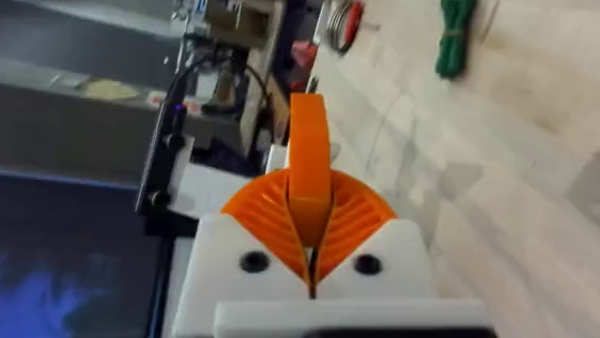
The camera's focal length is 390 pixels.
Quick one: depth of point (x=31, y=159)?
Its depth is about 3300 millimetres.
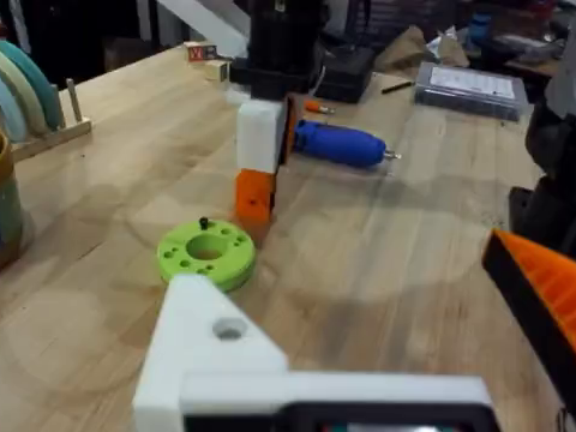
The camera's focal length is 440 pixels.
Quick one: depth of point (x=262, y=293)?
Its depth is about 387 millimetres.
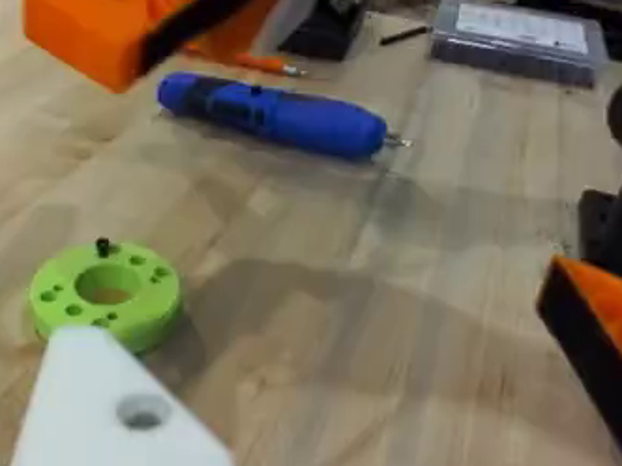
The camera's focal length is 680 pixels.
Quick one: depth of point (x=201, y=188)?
Its depth is about 529 millimetres.
